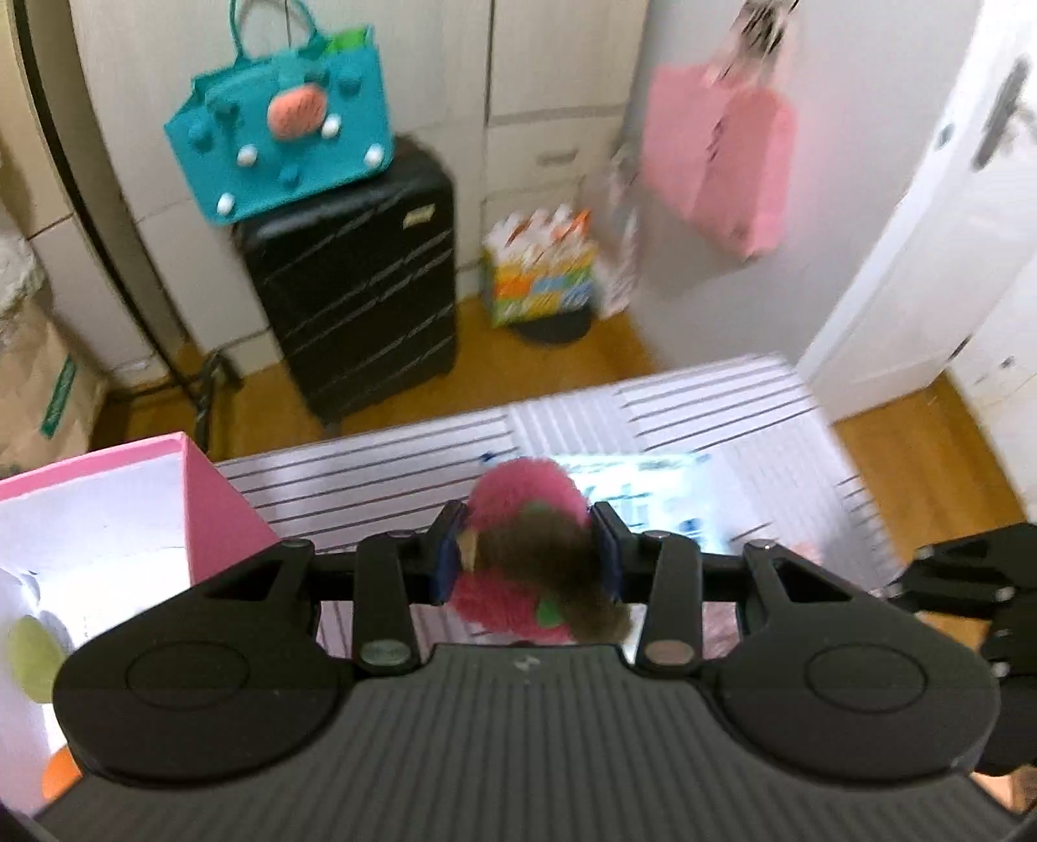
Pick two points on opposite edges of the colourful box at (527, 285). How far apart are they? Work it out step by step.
Physical size ≈ 27.0 cm
Edges: (482, 288), (592, 281)
Size in pixels = √((592 - 482)² + (288 - 281)²) = 110 px
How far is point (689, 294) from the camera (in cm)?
100.0
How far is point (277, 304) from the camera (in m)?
0.681
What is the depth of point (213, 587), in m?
0.071
